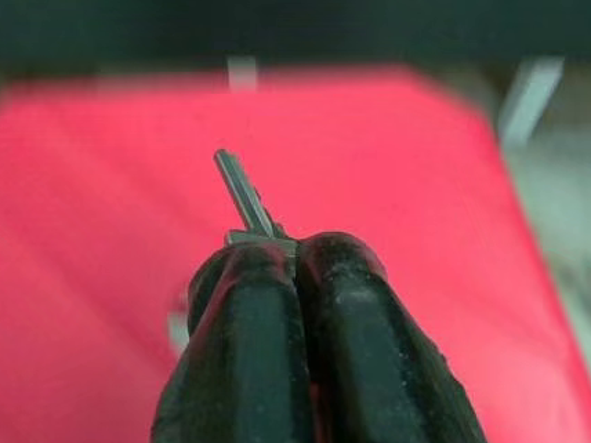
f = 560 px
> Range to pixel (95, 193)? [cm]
22.6 cm
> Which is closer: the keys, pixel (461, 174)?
The keys
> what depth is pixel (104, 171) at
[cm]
23.3 cm
